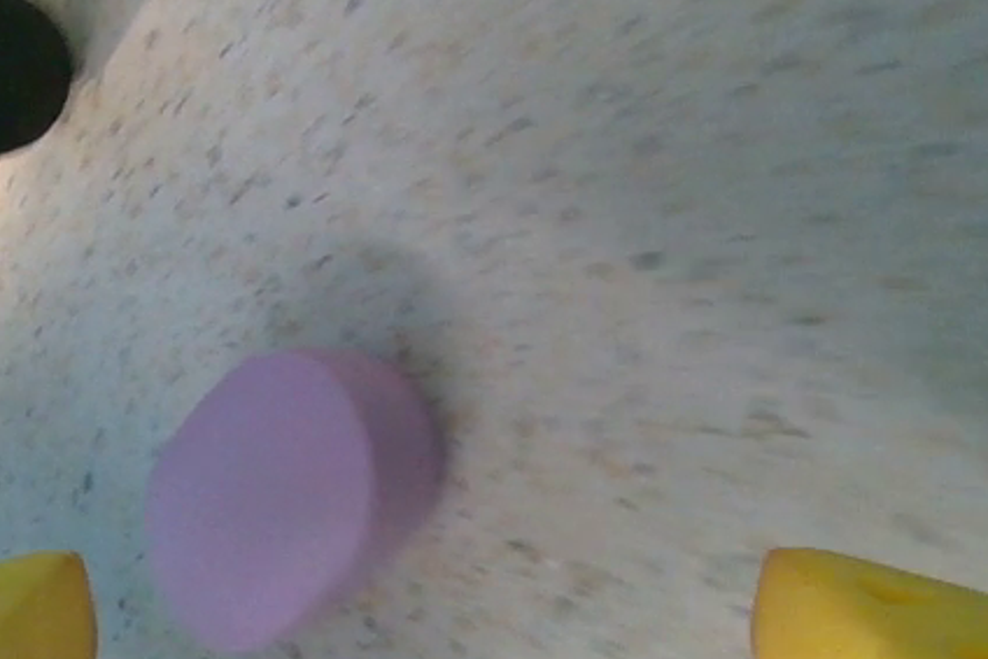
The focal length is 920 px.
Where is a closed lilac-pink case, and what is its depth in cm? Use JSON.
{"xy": [292, 497], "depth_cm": 14.8}
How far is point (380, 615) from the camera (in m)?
0.17
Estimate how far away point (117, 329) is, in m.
0.21
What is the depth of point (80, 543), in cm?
22.0
